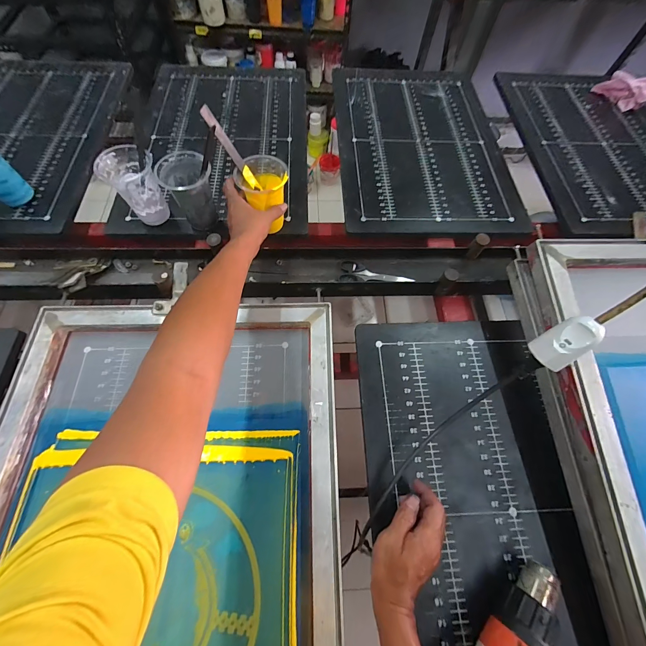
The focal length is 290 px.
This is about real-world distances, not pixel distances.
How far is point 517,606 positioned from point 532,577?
4.0 centimetres

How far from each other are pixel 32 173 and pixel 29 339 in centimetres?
42.0

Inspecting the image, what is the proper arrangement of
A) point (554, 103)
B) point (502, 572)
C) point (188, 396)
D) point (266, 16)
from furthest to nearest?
point (266, 16), point (554, 103), point (502, 572), point (188, 396)

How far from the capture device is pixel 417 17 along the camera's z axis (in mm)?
1837

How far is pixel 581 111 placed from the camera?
83.0 centimetres

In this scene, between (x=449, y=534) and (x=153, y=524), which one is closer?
(x=153, y=524)

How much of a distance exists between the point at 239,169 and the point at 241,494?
19.77 inches

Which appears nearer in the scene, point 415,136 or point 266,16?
point 415,136

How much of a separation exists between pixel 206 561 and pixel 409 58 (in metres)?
2.734

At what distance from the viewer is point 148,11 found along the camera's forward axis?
5.322ft

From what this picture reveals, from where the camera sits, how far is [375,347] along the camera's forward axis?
498 millimetres

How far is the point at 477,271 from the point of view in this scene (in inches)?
22.09

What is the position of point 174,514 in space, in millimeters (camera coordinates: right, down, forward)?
(-101, 131, 200)

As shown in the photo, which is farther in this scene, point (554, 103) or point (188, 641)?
point (554, 103)

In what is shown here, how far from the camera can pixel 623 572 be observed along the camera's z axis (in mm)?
328

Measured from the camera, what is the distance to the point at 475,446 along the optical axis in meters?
0.443

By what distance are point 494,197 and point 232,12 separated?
1.736m

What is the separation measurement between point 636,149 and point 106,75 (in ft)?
4.591

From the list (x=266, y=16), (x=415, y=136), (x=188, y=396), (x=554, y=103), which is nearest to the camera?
(x=188, y=396)

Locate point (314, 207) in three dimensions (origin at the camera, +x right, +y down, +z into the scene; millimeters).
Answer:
(-54, -723, 1833)

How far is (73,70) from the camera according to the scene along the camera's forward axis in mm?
830

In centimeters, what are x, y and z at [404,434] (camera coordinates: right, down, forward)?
(12.3, 16.9, 44.5)

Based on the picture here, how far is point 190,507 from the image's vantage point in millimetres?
392
